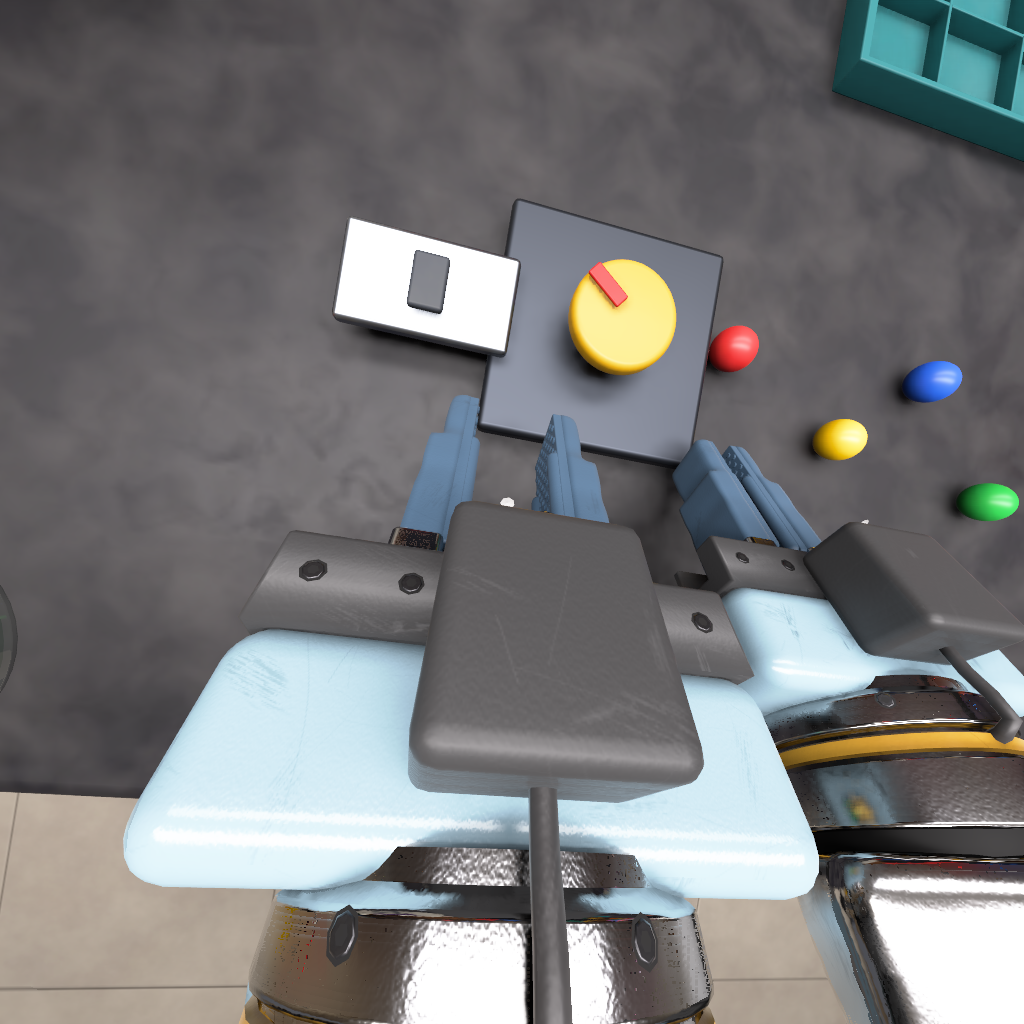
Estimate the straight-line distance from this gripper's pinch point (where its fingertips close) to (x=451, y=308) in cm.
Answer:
8.4

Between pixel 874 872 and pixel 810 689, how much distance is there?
0.118 ft

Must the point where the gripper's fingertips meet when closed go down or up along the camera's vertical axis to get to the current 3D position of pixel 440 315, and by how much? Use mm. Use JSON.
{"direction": "up", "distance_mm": 68}

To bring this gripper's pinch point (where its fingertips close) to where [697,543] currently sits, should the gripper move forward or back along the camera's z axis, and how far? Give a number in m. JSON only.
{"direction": "forward", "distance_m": 0.022}

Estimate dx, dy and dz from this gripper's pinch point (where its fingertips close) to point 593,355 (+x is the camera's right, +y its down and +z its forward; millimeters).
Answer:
(42, -45, 25)

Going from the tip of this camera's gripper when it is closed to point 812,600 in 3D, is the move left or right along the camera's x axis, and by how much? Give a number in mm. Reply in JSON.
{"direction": "right", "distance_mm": 97}

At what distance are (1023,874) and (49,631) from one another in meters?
0.36

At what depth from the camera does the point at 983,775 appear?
0.08m

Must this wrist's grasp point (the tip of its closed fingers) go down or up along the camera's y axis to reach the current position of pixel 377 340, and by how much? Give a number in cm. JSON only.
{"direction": "up", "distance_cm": 6.3}

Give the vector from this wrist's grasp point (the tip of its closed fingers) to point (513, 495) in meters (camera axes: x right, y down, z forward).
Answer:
(0.002, 0.024, 0.060)

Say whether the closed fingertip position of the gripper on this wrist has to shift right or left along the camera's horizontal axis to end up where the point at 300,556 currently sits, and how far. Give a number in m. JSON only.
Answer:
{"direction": "left", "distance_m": 0.039}

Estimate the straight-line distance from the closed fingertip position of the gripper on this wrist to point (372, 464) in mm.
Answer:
92

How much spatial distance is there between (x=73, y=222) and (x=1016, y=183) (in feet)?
1.95

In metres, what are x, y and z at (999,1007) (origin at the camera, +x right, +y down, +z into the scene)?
(0.091, 0.093, 0.067)

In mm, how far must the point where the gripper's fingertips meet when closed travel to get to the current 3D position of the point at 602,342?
72

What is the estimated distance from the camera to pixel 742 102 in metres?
0.23

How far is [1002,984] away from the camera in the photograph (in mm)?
68

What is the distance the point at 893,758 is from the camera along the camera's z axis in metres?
0.09

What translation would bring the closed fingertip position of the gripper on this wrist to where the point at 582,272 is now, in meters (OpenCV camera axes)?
(0.041, -0.101, 0.048)

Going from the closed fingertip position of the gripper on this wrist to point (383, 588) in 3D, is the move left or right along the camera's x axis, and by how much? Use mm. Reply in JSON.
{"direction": "left", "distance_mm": 23}
